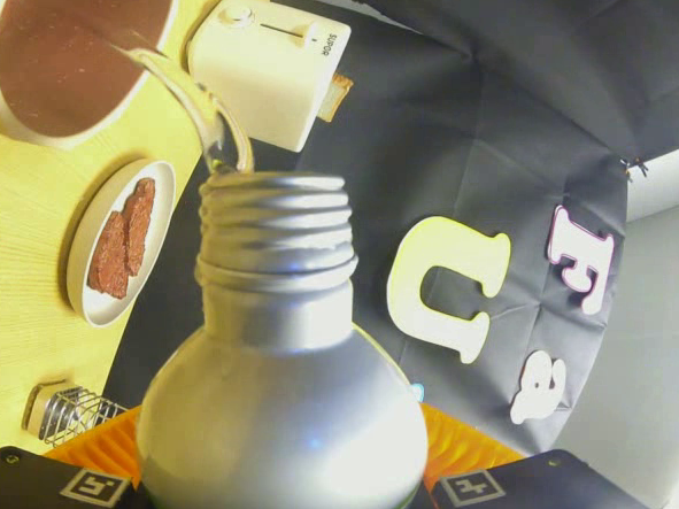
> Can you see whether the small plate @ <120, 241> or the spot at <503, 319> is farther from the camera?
the spot at <503, 319>
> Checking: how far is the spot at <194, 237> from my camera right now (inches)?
approx. 25.5 in
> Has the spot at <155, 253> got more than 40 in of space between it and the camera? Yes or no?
no
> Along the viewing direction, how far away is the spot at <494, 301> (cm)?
approx. 87.2 cm
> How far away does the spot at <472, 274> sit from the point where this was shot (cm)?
approx. 84.2 cm
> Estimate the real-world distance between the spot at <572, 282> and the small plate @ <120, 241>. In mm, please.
approx. 1151 mm
